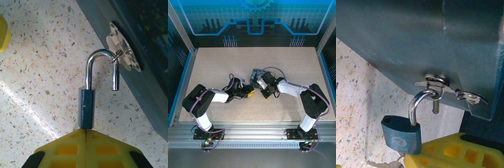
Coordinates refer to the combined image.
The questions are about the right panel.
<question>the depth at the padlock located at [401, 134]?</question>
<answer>0.143 m</answer>
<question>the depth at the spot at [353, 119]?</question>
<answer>0.143 m</answer>
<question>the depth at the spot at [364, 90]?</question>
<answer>0.146 m</answer>
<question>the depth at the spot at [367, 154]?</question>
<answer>0.174 m</answer>
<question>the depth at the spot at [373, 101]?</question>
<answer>0.161 m</answer>
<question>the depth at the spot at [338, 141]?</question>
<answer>0.133 m</answer>
